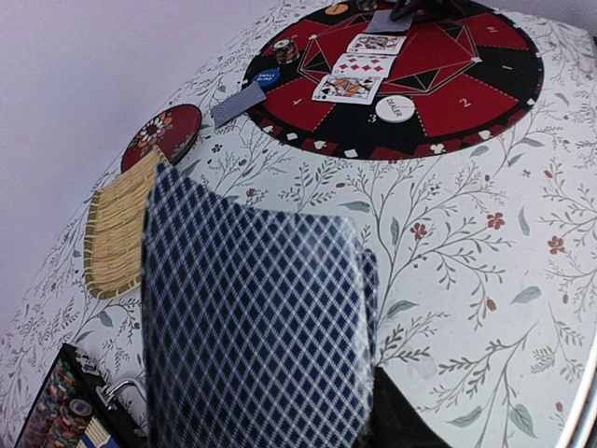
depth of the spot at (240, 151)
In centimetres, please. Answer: 39.8
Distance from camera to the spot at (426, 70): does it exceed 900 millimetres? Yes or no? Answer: No.
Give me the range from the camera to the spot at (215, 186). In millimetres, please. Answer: 380
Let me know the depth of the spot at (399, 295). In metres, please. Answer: 0.245
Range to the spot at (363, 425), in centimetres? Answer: 6.6
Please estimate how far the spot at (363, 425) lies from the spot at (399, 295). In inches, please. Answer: 7.6
